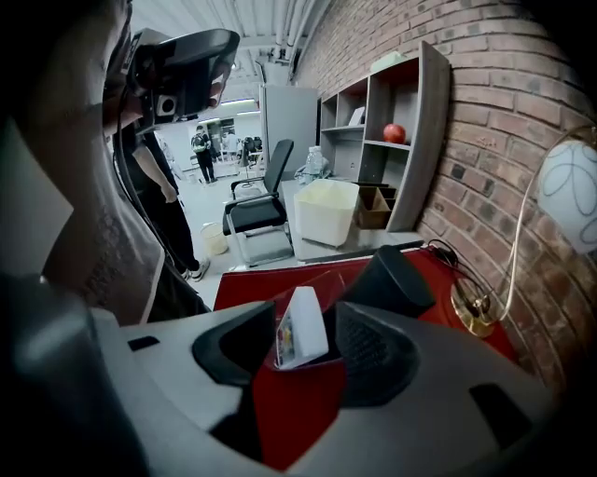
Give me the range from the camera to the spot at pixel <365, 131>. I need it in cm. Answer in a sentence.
It's about 46.2 centimeters away.
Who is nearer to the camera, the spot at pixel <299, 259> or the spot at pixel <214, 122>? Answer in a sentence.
The spot at pixel <299, 259> is closer.
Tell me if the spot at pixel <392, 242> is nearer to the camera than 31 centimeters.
No.
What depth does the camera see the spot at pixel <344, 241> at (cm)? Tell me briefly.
Estimated at 36.5 centimeters.
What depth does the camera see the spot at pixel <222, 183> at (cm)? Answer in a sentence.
The spot at pixel <222, 183> sits about 313.6 centimeters away.
